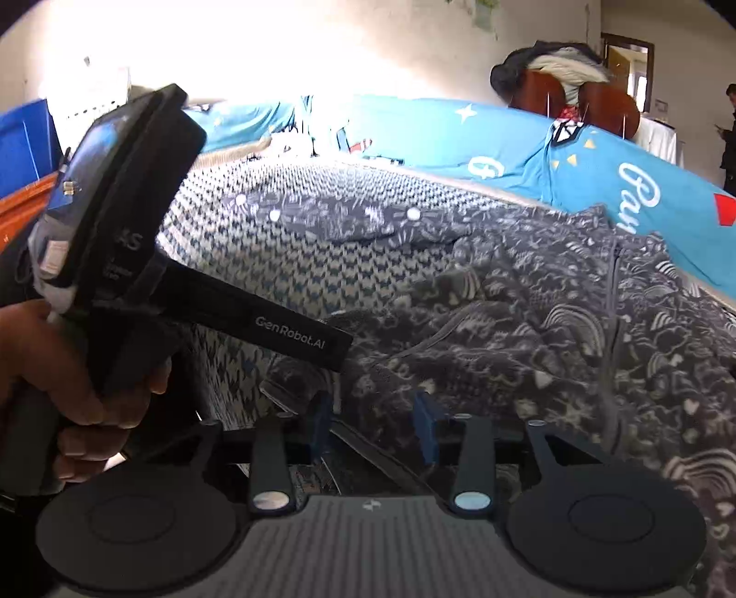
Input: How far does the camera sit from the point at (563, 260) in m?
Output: The point at (563, 260) lies at roughly 0.352 m from the camera.
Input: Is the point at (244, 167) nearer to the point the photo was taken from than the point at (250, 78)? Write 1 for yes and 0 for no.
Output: 1
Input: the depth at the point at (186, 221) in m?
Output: The distance between the lens and the point at (186, 221) is 0.459 m.
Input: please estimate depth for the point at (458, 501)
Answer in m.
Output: The range from the camera to the point at (458, 501) is 0.056 m.
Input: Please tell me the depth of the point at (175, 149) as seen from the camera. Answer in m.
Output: The point at (175, 149) sits 0.096 m from the camera.
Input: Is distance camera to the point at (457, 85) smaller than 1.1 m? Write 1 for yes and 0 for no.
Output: 0
